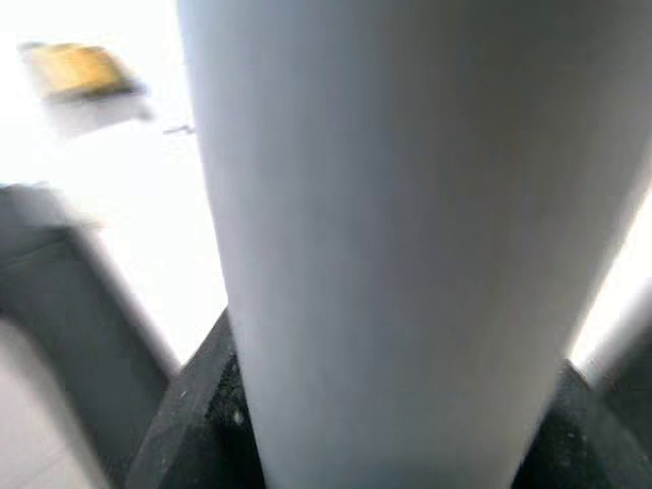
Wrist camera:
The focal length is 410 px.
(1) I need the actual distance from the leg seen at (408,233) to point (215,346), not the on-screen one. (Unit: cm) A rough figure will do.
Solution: Approximately 4 centimeters.
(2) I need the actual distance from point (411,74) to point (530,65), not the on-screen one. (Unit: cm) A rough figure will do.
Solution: Approximately 1 centimeter.
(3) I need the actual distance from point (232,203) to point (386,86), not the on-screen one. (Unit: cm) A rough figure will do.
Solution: Approximately 2 centimeters.
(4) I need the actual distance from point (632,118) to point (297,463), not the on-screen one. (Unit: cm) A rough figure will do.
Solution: Approximately 6 centimeters.
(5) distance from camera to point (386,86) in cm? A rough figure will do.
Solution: Looks like 4 centimeters.
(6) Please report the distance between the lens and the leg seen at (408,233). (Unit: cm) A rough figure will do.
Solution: About 4 centimeters from the camera.
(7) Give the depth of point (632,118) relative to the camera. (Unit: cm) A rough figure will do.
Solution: About 4 centimeters from the camera.
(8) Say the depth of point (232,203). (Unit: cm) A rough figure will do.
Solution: The depth is 5 centimeters.
